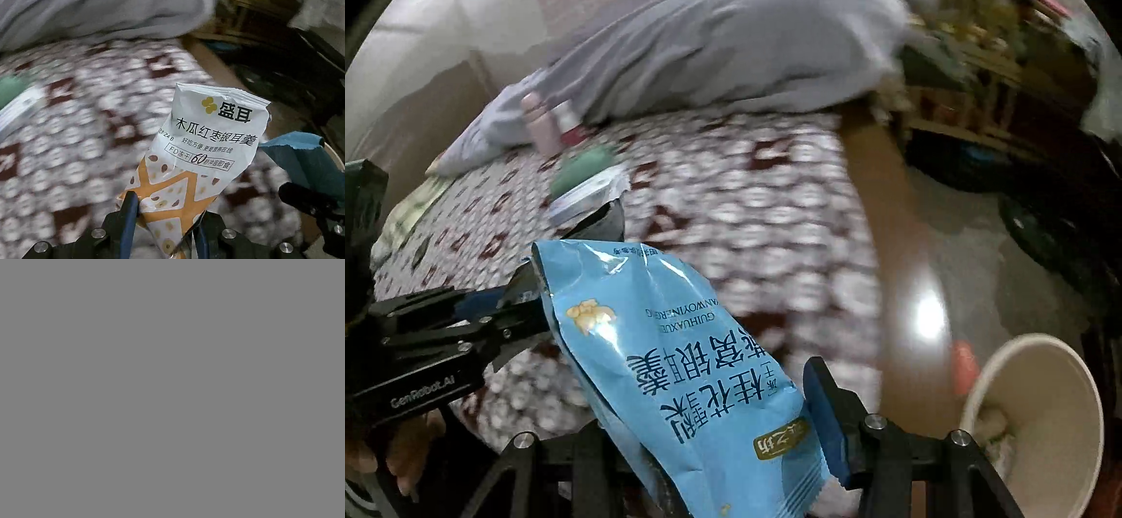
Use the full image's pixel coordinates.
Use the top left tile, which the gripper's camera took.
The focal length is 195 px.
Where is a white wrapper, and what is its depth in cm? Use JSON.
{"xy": [207, 154], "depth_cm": 10.5}
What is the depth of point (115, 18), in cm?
28.7
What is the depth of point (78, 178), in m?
0.200
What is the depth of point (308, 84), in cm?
103.0
